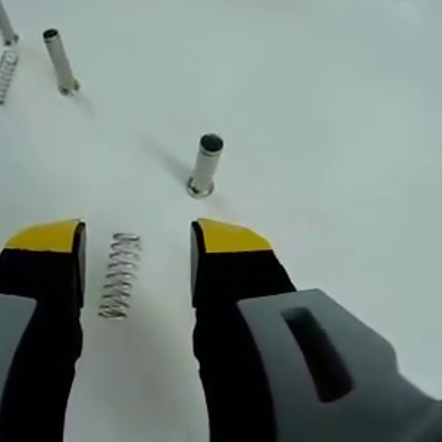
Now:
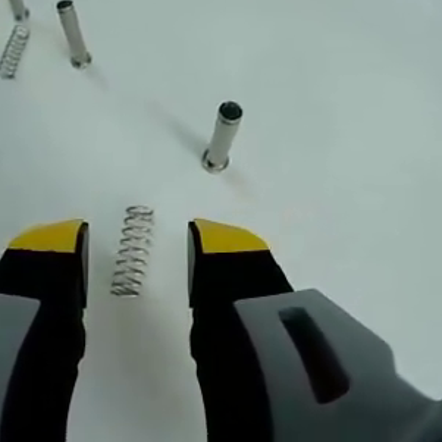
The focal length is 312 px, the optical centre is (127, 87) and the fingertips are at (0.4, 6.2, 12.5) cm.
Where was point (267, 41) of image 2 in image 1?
[254, 64]
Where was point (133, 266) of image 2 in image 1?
[121, 289]
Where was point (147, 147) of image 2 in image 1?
[133, 174]
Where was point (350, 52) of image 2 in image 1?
[338, 71]
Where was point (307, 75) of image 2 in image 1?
[294, 97]
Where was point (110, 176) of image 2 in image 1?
[98, 200]
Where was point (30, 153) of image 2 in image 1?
[19, 178]
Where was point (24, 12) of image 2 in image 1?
[13, 37]
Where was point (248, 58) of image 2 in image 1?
[234, 82]
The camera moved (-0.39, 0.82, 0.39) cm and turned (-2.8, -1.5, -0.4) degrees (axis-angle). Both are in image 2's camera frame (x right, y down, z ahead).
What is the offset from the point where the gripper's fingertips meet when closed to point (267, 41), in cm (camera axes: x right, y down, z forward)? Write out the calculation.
Match in image 1: (254, 64)
Lens distortion: too large to triangulate
Depth by eye: about 24.3 cm
Right of the camera: about 11.9 cm
Down from the camera: about -3.9 cm
From the fingertips = (right, down, depth) - fingertips = (11.9, -3.9, 24.3) - (0.4, 6.2, 12.5) = (11.5, -10.1, 11.8) cm
Between the fingers? no
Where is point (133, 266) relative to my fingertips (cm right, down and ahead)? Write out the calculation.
Match in image 1: (121, 289)
Lens distortion: too large to triangulate
Depth by eye: about 15.0 cm
Right of the camera: about 0.3 cm
Down from the camera: about 9.8 cm
From the fingertips = (right, down, depth) - fingertips = (0.3, 9.8, 15.0) - (0.4, 6.2, 12.5) = (-0.1, 3.6, 2.5) cm
Between the fingers? no
